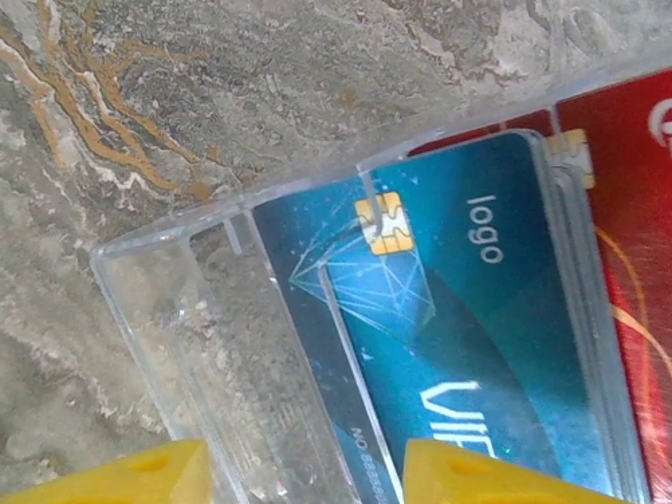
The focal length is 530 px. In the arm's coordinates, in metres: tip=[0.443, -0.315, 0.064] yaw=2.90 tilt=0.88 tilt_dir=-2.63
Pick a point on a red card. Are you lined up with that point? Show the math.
Red card: at (655, 283)
Going straight down, the gripper lands at: (190, 432)
Offset right in the picture ≈ 0.043 m
Offset up in the picture ≈ 0.032 m
Picture right, in the arm's axes = (cos(yaw), sin(yaw)) = (cos(2.90), sin(2.90)) = (-0.971, 0.239)
Picture up, in the arm's axes = (-sin(yaw), cos(yaw)) = (-0.239, -0.971)
Move = offset right × picture right + offset up × picture up = 0.043 × (-0.971, 0.239) + 0.032 × (-0.239, -0.971) = (-0.049, -0.021) m
New position = tip + move = (0.443, -0.315) + (-0.049, -0.021) = (0.394, -0.336) m
Length of the move = √((-0.049)² + (-0.021)²) = 0.053 m
Lined up (within 0.02 m)? 0.053 ≥ 0.02, so no
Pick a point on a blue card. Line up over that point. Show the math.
Blue card: at (455, 310)
Going straight down, the gripper lands at: (190, 432)
Offset right in the picture ≈ 0.018 m
Offset up in the picture ≈ 0.028 m
Picture right, in the arm's axes = (cos(yaw), sin(yaw)) = (cos(2.90), sin(2.90)) = (-0.971, 0.239)
Picture up, in the arm's axes = (-sin(yaw), cos(yaw)) = (-0.239, -0.971)
Move = offset right × picture right + offset up × picture up = 0.018 × (-0.971, 0.239) + 0.028 × (-0.239, -0.971) = (-0.024, -0.023) m
New position = tip + move = (0.443, -0.315) + (-0.024, -0.023) = (0.419, -0.338) m
Length of the move = √((-0.024)² + (-0.023)²) = 0.033 m
Lined up before the move (within 0.02 m)? 0.033 ≥ 0.02, so no
